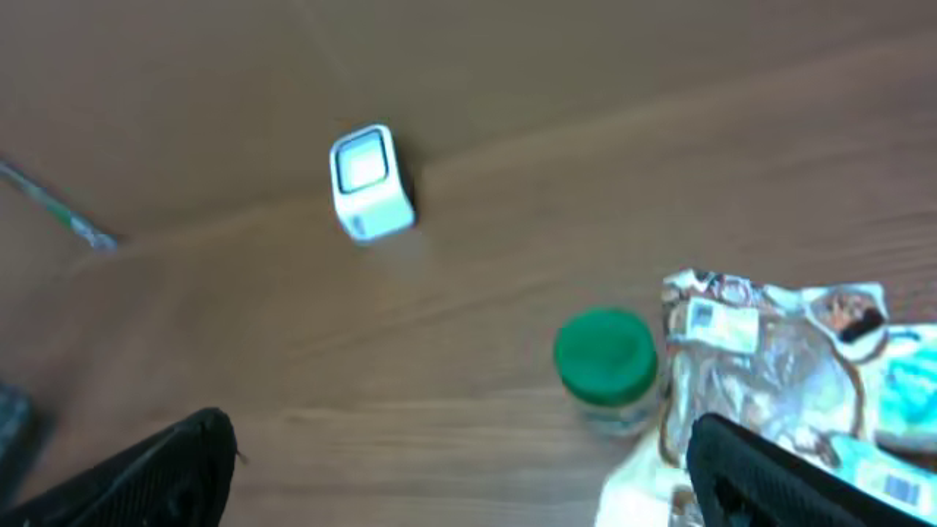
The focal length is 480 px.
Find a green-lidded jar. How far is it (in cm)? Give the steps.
Position in the image: (603, 346)
Endpoints: (593, 309), (625, 436)
Span in pixels = √((625 − 593)² + (436 − 309)²) = 131 px
Real span ≈ 9.0 cm
Depth = focal length × real span ÷ span in pixels = 480 × 9.0 ÷ 131 = 33.0 cm
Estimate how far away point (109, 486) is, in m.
0.063
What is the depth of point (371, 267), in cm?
58.3
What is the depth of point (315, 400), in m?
0.483
